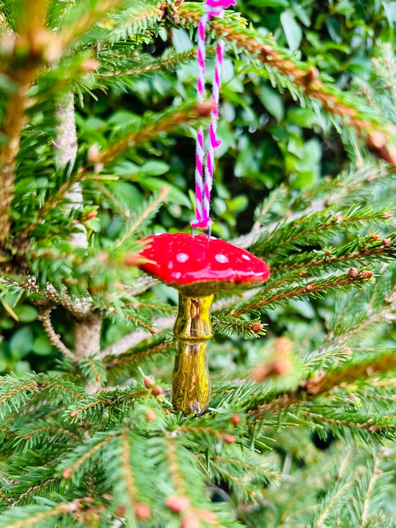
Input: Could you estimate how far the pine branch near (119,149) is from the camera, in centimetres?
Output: 19 cm
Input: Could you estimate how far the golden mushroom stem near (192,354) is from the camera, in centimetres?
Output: 28 cm
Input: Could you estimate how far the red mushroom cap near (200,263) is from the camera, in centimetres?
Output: 24 cm
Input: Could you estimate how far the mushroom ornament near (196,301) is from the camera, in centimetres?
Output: 27 cm
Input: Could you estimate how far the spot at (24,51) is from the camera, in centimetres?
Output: 16 cm
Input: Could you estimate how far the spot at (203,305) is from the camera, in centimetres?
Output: 28 cm
